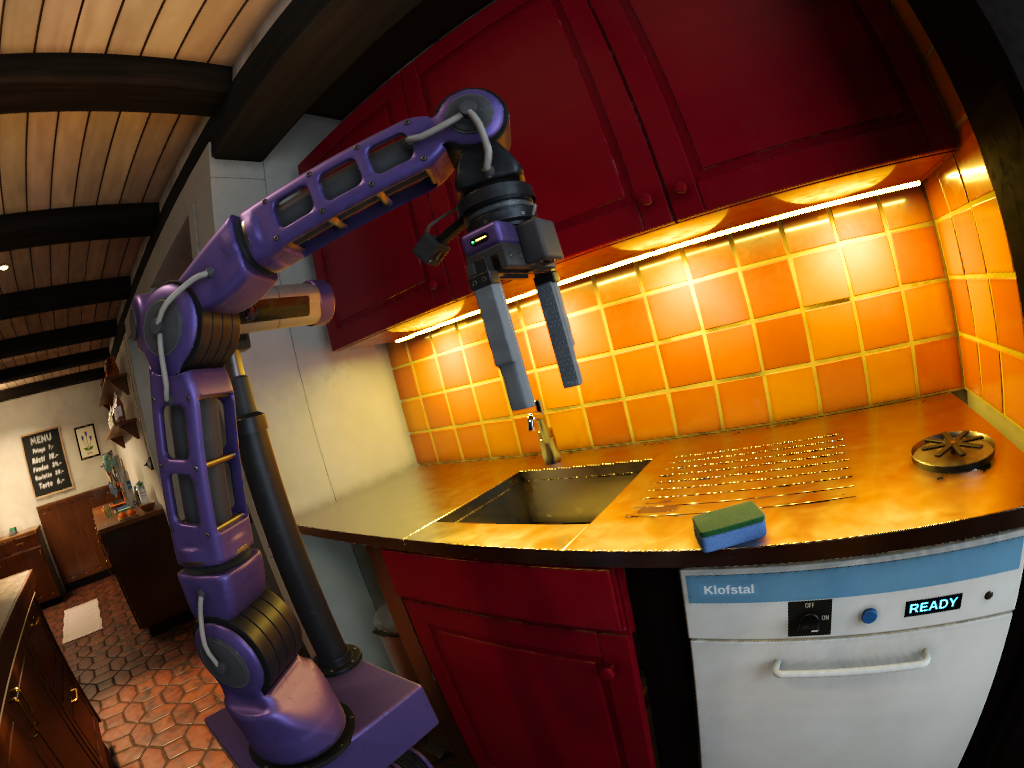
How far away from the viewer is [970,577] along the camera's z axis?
14.26 inches

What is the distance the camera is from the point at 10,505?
3.11 meters

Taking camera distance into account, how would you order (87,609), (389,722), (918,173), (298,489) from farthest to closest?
(87,609), (298,489), (918,173), (389,722)

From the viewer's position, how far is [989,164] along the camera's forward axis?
0.35 m

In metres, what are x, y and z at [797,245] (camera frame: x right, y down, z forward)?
(0.666, -0.323, 0.917)

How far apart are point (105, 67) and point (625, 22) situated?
1.43m

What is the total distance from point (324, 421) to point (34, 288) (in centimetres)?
241.2

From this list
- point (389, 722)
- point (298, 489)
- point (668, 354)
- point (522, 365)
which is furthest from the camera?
point (298, 489)

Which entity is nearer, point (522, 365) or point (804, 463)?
point (522, 365)

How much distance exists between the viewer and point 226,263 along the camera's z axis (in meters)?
0.37

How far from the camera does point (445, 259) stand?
1.12 metres

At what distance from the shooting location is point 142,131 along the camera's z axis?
1195mm

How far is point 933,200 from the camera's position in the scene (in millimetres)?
668

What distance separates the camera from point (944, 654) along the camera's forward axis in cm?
38.2

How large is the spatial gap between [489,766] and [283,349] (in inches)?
57.22

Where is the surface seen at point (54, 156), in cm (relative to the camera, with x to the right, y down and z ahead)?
(-172.3, -85.7, 99.6)

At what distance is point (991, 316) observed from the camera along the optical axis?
1.706ft

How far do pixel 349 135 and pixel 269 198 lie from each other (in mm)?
1108

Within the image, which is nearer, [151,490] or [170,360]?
[170,360]

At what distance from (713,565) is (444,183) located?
3.302 ft

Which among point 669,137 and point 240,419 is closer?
point 240,419

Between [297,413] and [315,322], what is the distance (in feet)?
2.94

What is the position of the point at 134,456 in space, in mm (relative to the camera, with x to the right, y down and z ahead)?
(-3498, 672, 3306)
